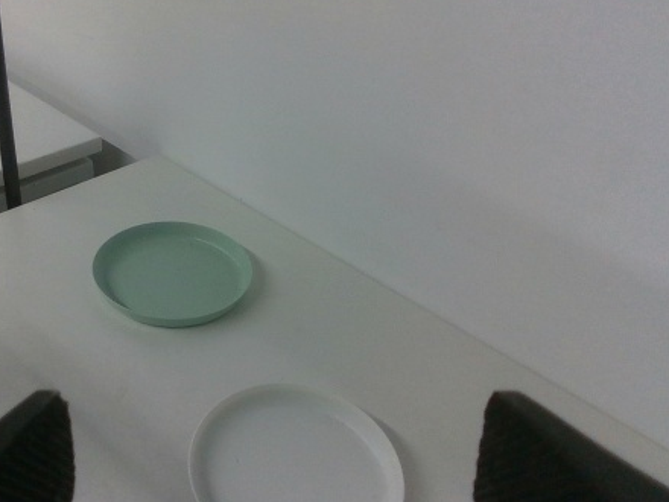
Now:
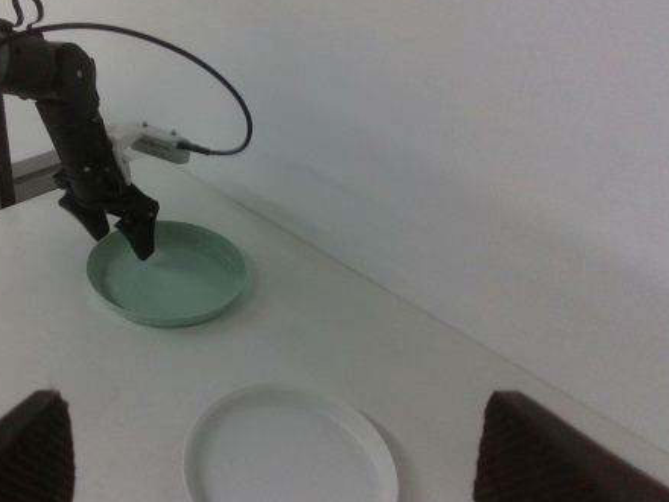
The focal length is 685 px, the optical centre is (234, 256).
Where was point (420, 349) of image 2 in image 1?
[425, 349]
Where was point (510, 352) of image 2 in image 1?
[515, 352]
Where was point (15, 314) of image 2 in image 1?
[22, 314]
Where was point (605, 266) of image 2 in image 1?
[611, 267]
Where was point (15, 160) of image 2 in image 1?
[22, 161]
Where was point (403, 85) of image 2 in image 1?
[408, 86]
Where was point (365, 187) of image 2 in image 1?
[370, 188]
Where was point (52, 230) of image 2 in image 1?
[58, 230]
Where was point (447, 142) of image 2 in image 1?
[452, 142]
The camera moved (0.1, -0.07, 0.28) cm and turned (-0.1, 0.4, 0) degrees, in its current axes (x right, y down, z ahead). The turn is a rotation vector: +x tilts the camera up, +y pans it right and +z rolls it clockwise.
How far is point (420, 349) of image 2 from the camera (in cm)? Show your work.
In image 1: (425, 349)
Lens distortion: small
With the camera's turn undone = (425, 349) rotated by (0.1, -0.4, 0) degrees = (420, 348)
Shift in y = 348 - 349 = -1 px, too small to triangulate
Estimated depth ~ 73.2 cm
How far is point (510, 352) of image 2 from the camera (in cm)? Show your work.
In image 1: (515, 352)
Lens distortion: small
With the camera's turn undone = (515, 352) rotated by (0.1, -0.4, 0) degrees = (509, 351)
Shift in x = 509 - 510 = -1 px, too small to triangulate
Estimated depth ~ 73.2 cm
